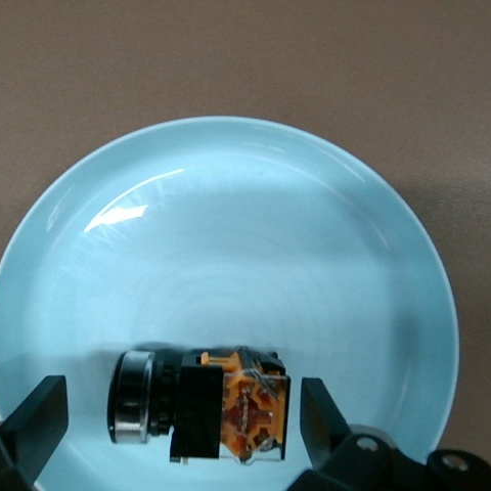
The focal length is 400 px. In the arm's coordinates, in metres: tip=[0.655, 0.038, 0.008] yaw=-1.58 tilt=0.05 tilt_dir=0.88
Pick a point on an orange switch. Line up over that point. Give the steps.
Orange switch: at (201, 417)
Where the gripper would land: (184, 399)
Gap right in the image ≈ 0.008 m
Gap up in the image ≈ 0.001 m
Image right, in the arm's axes = (cos(yaw), sin(yaw)) = (cos(-1.58), sin(-1.58)) = (-0.009, -1.000)
Image up, in the arm's axes = (-sin(yaw), cos(yaw)) = (1.000, -0.009)
Move = gap right * image right + gap up * image up = 0.008 * (-0.009, -1.000) + 0.001 * (1.000, -0.009) = (0.001, -0.008) m
Goal = tip + move = (0.655, 0.038) + (0.001, -0.008) = (0.656, 0.030) m
Distance to move = sqrt(0.001^2 + (-0.008)^2) = 0.008 m
Lined up before moving (within 0.02 m)? 0.008 < 0.02, so yes
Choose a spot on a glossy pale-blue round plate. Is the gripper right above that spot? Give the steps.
Glossy pale-blue round plate: at (216, 236)
Where the gripper would land: (184, 399)
Gap right in the image ≈ 0.014 m
Gap up in the image ≈ 0.067 m
Image right, in the arm's axes = (cos(yaw), sin(yaw)) = (cos(-1.58), sin(-1.58)) = (-0.009, -1.000)
Image up, in the arm's axes = (-sin(yaw), cos(yaw)) = (1.000, -0.009)
Move = gap right * image right + gap up * image up = 0.014 * (-0.009, -1.000) + 0.067 * (1.000, -0.009) = (0.067, -0.015) m
Goal = tip + move = (0.655, 0.038) + (0.067, -0.015) = (0.722, 0.023) m
Distance to move = sqrt(0.067^2 + (-0.015)^2) = 0.069 m
Lined up (within 0.02 m)? 0.069 >= 0.02, so no
